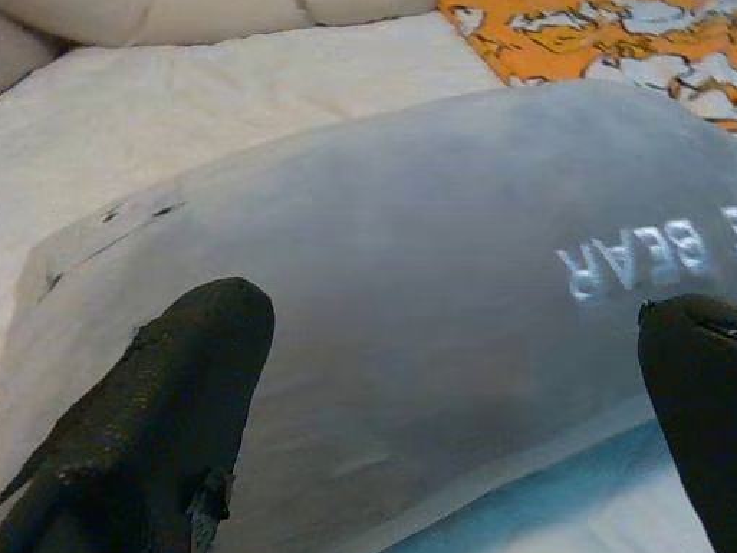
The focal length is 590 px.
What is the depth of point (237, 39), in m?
1.034
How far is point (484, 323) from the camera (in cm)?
20.7
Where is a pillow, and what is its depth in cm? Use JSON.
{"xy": [456, 256], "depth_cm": 21.4}
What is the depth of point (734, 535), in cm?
7.2
